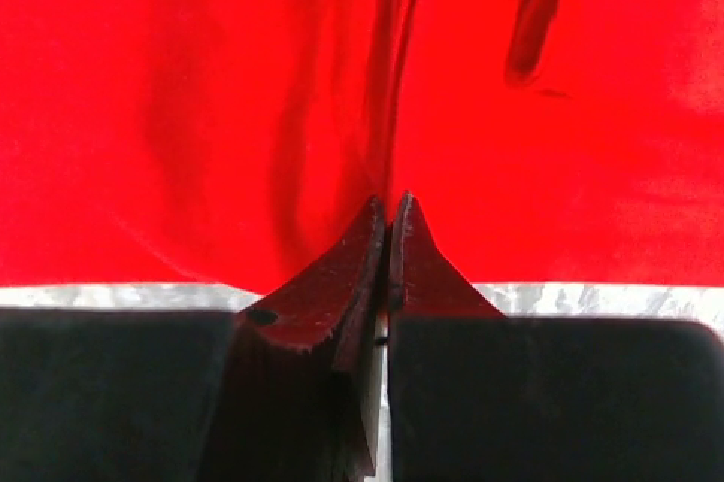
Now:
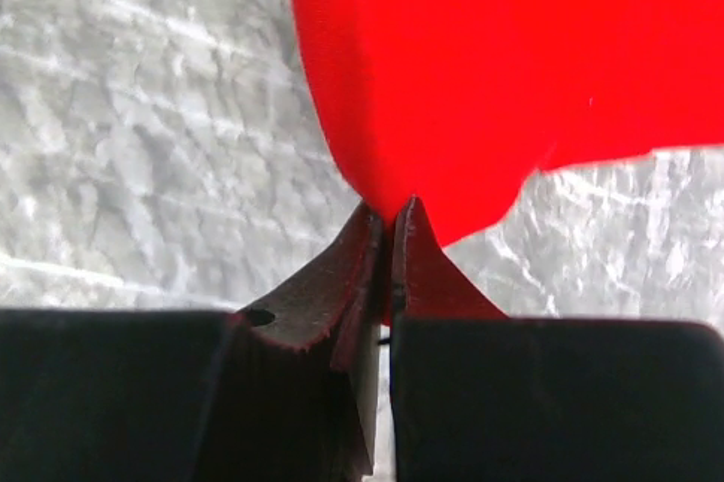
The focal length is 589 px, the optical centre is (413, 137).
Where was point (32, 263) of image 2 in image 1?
out of view
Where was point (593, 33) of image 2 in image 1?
[475, 148]
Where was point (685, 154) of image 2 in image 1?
[578, 284]
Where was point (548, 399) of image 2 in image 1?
on the gripper
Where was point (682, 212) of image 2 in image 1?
hidden
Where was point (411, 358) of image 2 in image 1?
on the gripper
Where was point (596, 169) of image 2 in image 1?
hidden
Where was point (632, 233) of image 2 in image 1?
hidden
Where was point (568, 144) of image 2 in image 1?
hidden
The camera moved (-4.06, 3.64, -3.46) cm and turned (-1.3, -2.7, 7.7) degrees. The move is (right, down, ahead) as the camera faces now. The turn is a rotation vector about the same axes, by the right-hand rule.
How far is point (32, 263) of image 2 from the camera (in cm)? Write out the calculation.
Same point in image 1: out of view, so can't triangulate
Estimated depth ≈ 22.0 cm
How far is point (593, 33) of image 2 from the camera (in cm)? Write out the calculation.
Same point in image 1: (475, 148)
Lens distortion: small
Corrected for the turn = (475, 148) rotated by (1.3, 2.7, -7.7) degrees = (503, 124)
Disparity in y = 124 − 33 = 91 px
Pixels from centre = 124 − 137 = -13 px
Depth = (focal length × move down − pixels from centre × move ahead) ÷ disparity = (589 × 3.64 − (-13) × (-3.46)) ÷ 91 = (2143.96 − 44.98) ÷ 91 = 2098.98 ÷ 91 = 23.1 cm
